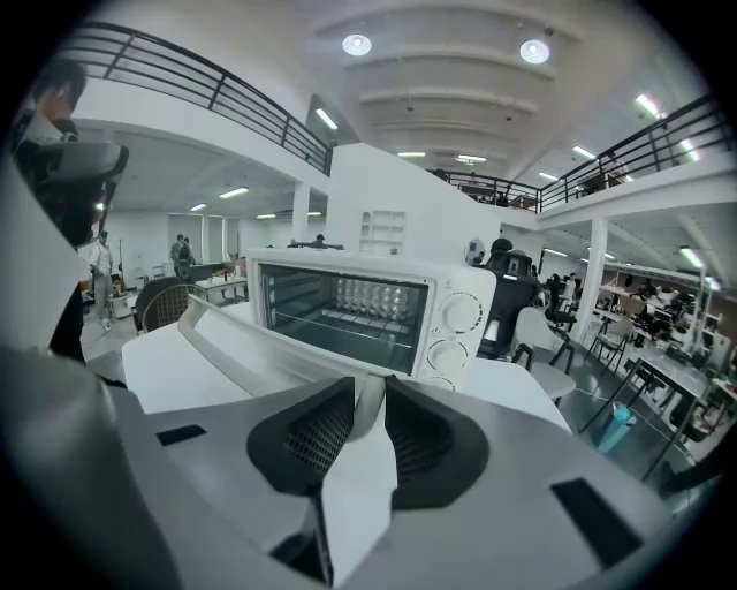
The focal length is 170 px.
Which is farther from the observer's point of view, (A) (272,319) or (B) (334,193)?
(B) (334,193)

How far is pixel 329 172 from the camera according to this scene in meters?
3.579

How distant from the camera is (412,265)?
227 millimetres

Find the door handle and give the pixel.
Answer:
[229,315]

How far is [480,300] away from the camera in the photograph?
0.200m

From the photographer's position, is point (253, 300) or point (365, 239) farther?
point (365, 239)

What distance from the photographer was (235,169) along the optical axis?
239.9 centimetres

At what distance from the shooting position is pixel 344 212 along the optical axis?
142.20 inches

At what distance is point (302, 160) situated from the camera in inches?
109.08

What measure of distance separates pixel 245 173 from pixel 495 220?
518.5 cm

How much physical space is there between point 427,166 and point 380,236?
5.283m

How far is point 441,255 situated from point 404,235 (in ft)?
2.849

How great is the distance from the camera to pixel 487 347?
1.162 metres

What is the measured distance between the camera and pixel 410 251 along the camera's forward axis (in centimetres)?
351.2

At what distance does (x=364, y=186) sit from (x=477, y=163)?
17.663ft

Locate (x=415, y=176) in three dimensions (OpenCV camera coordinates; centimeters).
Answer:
(94.4, -240.5, 311.5)

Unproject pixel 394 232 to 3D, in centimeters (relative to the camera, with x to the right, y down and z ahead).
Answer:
(52.4, -128.1, 347.4)

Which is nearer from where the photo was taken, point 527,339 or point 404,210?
point 527,339
